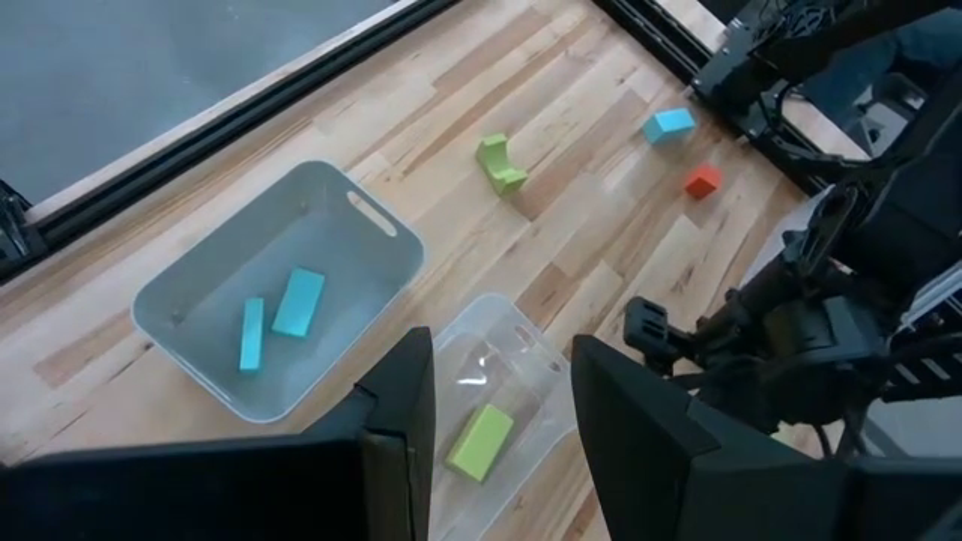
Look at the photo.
Q: If this scene were split into depth-ordered layers for compositing, would the layer for the cyan block at 669,125 sit below the layer for the lime green block at 483,438?
(1) no
(2) yes
A: (2) yes
Q: If a portrait-mode effect kept the foreground crisp and blurred the background, which of the lime green block at 483,438 or the cyan block at 669,125 would end up blurrier?
(1) the cyan block
(2) the lime green block
A: (1) the cyan block
Q: The cyan block at 669,125 should sit in the middle of the final image. Trimming is not allowed, only adding canvas: which side, left or right?
(1) right
(2) left
A: (1) right
Q: In a top-to-bottom list of what's in the photo, would the cyan block at 669,125 be placed after the lime green block at 483,438?
(1) yes
(2) no
A: (2) no
Q: Would shifting the cyan block at 669,125 to the right, in the camera's view, reduce its clearance from the lime green block at 483,438?
(1) no
(2) yes
A: (1) no
